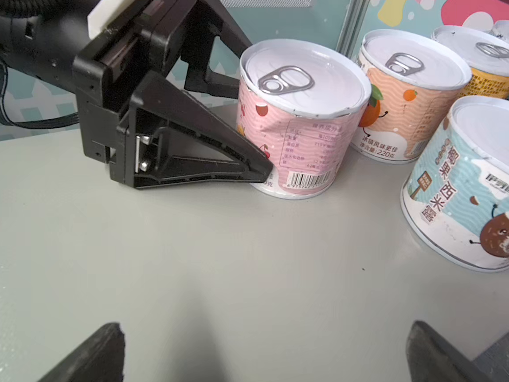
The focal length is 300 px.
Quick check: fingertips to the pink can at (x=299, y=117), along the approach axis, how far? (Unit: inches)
3.4 inches
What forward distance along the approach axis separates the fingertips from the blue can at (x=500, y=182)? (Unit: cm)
5.9 centimeters
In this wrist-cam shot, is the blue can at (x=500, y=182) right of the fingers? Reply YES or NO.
YES
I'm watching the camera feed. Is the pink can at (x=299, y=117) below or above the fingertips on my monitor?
above
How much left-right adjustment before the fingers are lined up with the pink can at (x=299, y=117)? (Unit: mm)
20 millimeters right
